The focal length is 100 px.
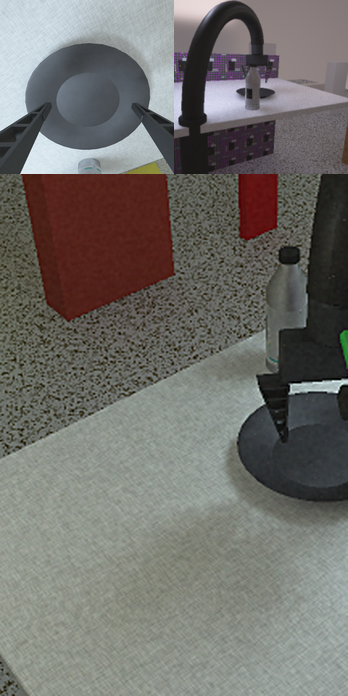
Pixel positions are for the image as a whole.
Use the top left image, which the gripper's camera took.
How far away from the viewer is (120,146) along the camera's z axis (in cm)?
25.7

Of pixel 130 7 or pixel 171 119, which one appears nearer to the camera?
pixel 130 7

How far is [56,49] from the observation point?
0.519 feet

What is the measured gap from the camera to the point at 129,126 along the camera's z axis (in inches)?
8.01

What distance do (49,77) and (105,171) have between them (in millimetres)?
329

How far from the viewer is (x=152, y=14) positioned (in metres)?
0.14

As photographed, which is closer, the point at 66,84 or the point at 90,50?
the point at 90,50

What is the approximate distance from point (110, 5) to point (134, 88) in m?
0.13

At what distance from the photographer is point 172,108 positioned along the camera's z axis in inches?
8.43

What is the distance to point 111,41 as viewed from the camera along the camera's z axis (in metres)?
0.16

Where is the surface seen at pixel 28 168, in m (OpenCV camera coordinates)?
(-0.168, 0.233, 0.280)

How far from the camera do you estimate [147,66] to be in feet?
0.57

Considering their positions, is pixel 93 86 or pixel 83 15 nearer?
pixel 83 15

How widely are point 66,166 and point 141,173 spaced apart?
209.2 centimetres

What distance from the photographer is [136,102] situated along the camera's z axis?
0.18 metres

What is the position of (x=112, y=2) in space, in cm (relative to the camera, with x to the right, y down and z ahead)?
(3.6, -11.7, 13.7)

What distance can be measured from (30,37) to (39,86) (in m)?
0.08

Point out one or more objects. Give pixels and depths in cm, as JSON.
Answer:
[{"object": "plate", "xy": [88, 95], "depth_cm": 18.9}]
